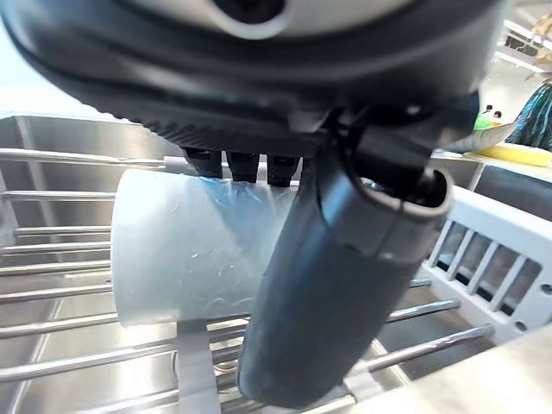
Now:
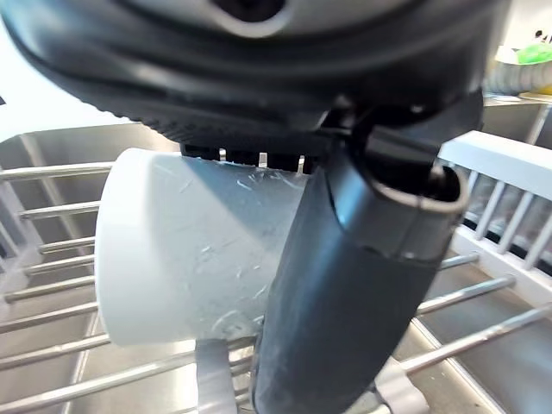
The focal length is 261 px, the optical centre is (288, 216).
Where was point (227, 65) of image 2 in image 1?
on the gripper
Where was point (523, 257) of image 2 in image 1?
[467, 284]
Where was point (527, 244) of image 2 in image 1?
[469, 273]
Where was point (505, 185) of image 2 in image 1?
[453, 222]
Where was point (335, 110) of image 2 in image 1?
on the gripper
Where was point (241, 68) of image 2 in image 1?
on the gripper
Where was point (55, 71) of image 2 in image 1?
on the gripper
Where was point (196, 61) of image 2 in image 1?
on the gripper
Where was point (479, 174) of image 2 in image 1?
hidden
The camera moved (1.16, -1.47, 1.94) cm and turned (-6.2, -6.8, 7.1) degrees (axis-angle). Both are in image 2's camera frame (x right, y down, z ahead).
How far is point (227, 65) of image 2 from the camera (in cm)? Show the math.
Match in image 1: it moves with the camera, so can't triangulate
Depth ≈ 4.5 cm
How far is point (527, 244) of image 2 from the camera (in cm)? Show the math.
Match in image 1: (469, 273)
Lens distortion: small
Without the rotation = (469, 273) rotated by (6.2, 6.8, -7.1) degrees = (521, 222)
Parallax in y = 222 - 244 = -22 px
Pixels from centre = 222 - 216 = 6 px
Depth = (focal length * move down - pixels from centre * move ahead) / parallax = (261 * (-1.47) - 6 * 1.94) / (-22) = (-383.67 - 11.64) / (-22) = -395.31 / (-22) = 18.0 cm
